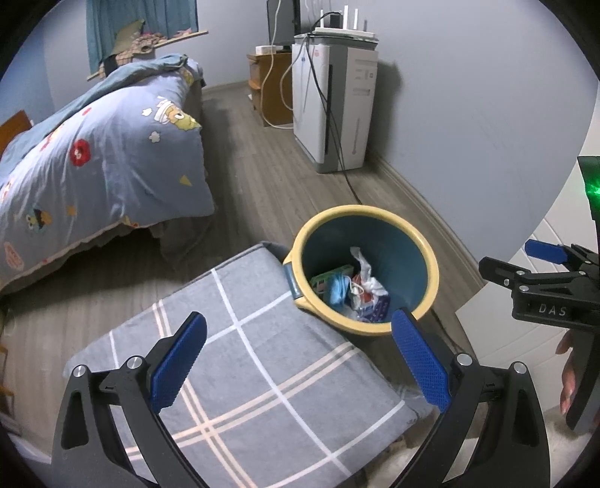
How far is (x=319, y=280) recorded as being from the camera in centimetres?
49.1

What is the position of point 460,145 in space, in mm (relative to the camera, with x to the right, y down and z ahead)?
(489, -314, 530)

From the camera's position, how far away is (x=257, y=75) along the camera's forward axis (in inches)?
45.64

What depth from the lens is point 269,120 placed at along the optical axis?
4.346ft

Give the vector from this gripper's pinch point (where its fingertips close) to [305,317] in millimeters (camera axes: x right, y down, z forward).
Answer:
(8, 70, 207)

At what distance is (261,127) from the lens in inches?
53.16

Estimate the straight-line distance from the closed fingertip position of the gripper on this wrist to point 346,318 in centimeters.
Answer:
19.8

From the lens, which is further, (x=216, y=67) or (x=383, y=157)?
(x=216, y=67)

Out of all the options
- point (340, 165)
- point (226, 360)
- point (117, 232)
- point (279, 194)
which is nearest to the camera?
point (226, 360)

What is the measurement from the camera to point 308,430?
238 mm

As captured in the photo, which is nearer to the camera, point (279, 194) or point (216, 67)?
point (279, 194)

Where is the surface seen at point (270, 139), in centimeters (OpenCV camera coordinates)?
(-17.1, -62.9, 122.8)

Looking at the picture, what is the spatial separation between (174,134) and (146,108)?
0.123m

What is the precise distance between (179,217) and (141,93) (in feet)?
1.300

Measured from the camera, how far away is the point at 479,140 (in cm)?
45.4

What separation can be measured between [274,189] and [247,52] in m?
2.452

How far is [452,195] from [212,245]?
0.822 metres

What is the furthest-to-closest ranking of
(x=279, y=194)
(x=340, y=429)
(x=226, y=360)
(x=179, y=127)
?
(x=279, y=194), (x=179, y=127), (x=226, y=360), (x=340, y=429)

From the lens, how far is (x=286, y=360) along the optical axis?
0.991ft

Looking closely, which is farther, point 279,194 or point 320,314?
point 279,194

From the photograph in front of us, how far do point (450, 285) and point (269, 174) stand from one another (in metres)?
0.846

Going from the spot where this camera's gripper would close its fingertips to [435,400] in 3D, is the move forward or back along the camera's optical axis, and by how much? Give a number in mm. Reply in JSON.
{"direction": "back", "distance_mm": 71}

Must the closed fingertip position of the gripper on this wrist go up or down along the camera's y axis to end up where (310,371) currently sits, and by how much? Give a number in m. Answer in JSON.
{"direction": "down", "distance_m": 0.138}

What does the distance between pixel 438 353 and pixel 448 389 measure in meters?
0.017

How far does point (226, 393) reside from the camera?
10.66 inches

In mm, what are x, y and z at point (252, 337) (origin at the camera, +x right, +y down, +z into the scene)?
(-72, 135, 324)

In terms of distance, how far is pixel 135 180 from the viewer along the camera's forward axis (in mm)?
442
